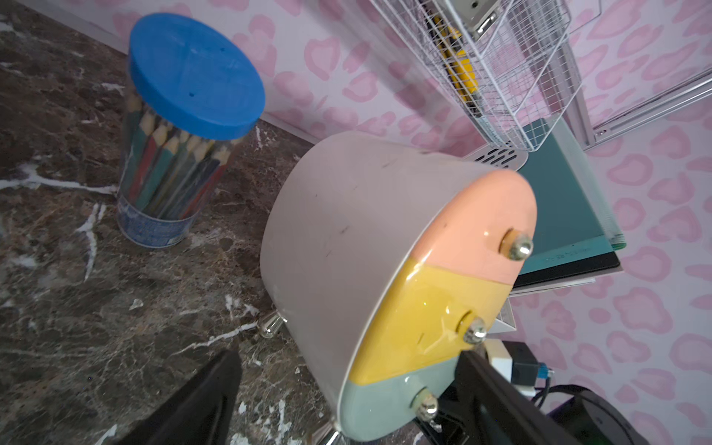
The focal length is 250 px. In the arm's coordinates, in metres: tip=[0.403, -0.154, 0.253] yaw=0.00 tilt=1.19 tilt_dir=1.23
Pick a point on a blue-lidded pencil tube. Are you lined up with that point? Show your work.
Blue-lidded pencil tube: pixel (194, 90)
Spot straight below the gripper: (193, 387)
Error right in the picture ≈ -0.084 m
Error up in the picture ≈ 0.117 m
Picture right, in the arm's axes = (cos(yaw), sin(yaw)) = (cos(0.00), sin(0.00)) = (1.000, 0.000)
Picture up, in the arm's axes = (-sin(yaw), cos(yaw)) = (0.000, 1.000)
Move = error right × picture right + error up × picture up = -0.084 × (1.000, 0.000) + 0.117 × (0.000, 1.000) = (-0.084, 0.117) m
Target = tip + move = (0.403, -0.154) + (-0.084, 0.117) = (0.319, -0.037) m
Length of the move = √((-0.084)² + 0.117²) = 0.144 m
Lined up (within 0.02 m)? 0.144 ≥ 0.02, so no
